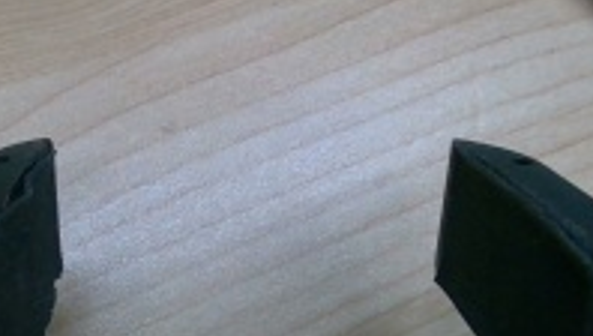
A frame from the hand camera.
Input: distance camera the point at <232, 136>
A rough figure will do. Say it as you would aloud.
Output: one hundred thirty-one millimetres
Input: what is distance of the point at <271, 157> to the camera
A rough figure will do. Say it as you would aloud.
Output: one hundred thirty-one millimetres
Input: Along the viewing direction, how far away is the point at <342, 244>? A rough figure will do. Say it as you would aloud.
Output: one hundred twenty-five millimetres
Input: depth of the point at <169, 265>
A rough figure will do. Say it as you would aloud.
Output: one hundred fifteen millimetres
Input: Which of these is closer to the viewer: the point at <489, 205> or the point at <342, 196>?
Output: the point at <489, 205>
